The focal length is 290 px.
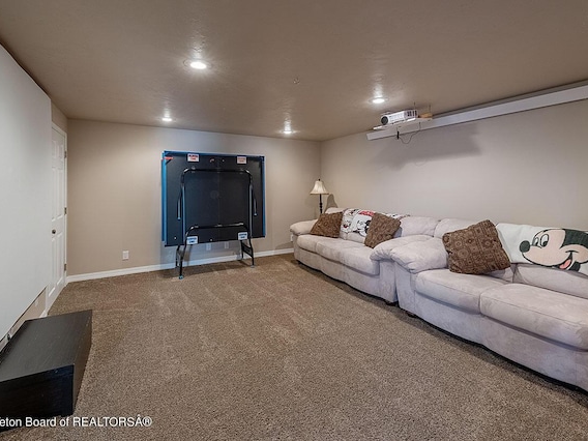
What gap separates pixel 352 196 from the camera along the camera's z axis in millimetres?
5623

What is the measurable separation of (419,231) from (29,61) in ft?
14.2

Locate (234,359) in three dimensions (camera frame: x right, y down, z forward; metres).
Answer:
(-0.47, 1.09, 2.27)

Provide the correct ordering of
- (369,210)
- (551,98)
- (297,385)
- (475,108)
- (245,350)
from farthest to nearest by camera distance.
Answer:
(369,210) → (475,108) → (551,98) → (245,350) → (297,385)

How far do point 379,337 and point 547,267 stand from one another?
61.4 inches

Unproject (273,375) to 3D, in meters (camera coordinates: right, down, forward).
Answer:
(-0.15, 1.10, 2.09)

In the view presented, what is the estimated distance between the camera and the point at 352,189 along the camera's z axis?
5.61m

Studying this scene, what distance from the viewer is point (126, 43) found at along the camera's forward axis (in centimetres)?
200

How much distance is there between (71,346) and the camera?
1.92 meters

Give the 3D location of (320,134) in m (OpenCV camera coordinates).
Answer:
(0.48, -1.60, 5.43)

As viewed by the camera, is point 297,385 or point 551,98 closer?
point 297,385

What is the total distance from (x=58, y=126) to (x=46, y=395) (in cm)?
322

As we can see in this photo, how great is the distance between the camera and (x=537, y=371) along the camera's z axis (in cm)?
213

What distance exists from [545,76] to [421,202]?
1963mm

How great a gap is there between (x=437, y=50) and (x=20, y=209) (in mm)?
3368

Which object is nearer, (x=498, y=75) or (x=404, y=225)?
(x=498, y=75)

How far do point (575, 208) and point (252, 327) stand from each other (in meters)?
3.31

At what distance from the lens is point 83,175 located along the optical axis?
4.10m

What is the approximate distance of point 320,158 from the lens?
6.34m

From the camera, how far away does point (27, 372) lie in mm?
1599

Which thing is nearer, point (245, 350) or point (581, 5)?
point (581, 5)

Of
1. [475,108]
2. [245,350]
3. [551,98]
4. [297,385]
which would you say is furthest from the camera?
[475,108]

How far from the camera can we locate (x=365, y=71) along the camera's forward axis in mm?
2586
